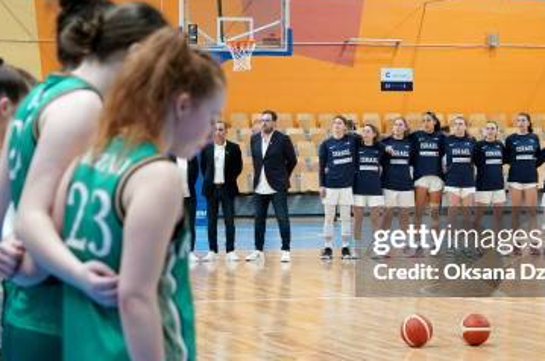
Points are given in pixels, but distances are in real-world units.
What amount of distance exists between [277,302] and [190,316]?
928cm

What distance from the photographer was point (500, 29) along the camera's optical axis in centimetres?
2273

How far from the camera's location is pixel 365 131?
1611 centimetres

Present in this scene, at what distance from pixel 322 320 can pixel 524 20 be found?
1362 centimetres

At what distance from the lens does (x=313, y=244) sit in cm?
1800

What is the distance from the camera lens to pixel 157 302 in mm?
2476

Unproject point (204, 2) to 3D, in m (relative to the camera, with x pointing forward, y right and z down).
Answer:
(18.40, -1.07, -2.80)

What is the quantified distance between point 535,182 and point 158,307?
602 inches

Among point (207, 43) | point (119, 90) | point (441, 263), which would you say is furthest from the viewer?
point (207, 43)

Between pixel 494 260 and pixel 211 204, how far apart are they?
378 centimetres

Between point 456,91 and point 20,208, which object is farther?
point 456,91

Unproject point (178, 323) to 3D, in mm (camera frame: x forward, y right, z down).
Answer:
(2589, -206, 314)

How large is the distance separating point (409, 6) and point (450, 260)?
8.20m

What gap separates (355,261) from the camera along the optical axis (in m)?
15.7

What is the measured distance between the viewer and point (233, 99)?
21967 millimetres

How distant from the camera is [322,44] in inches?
868

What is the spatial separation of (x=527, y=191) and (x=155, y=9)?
49.4 feet

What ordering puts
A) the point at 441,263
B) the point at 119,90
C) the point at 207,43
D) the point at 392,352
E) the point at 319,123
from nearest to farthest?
the point at 119,90, the point at 392,352, the point at 441,263, the point at 207,43, the point at 319,123

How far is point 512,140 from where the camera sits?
1712 centimetres

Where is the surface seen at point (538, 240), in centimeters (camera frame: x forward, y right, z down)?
(1612, 363, 82)

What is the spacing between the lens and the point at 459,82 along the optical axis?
74.2 ft

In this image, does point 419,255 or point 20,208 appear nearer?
point 20,208

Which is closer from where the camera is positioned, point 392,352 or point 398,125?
point 392,352
